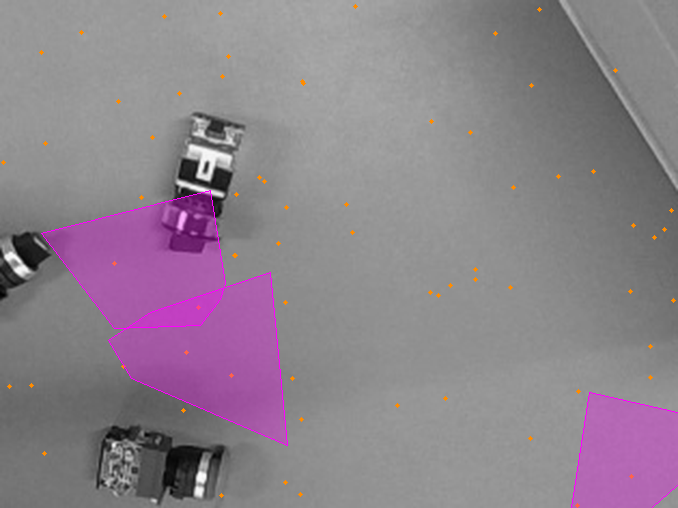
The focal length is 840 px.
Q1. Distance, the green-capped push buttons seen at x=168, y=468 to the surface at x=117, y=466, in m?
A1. 0.031 m

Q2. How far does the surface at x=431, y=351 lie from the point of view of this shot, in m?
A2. 0.510 m

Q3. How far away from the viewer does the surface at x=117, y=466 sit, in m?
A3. 0.479 m

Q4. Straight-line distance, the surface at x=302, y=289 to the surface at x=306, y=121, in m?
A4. 0.097 m

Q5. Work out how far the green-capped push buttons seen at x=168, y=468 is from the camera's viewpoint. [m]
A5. 0.485 m

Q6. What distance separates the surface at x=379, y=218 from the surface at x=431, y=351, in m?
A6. 0.087 m

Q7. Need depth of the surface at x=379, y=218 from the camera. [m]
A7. 0.496 m

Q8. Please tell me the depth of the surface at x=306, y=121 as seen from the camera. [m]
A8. 0.484 m

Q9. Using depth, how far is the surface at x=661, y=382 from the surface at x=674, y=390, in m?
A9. 0.010 m

